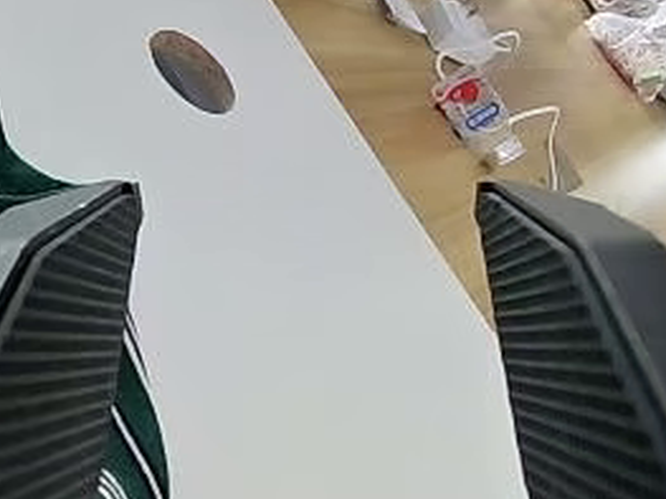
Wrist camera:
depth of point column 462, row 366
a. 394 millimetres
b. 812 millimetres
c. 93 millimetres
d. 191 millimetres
a
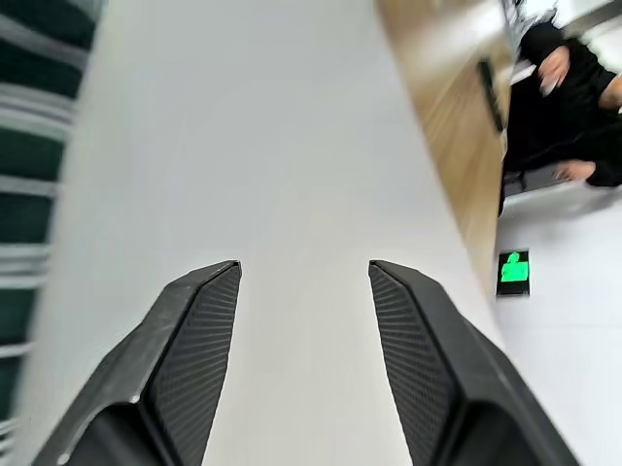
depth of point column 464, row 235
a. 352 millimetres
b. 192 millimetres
a
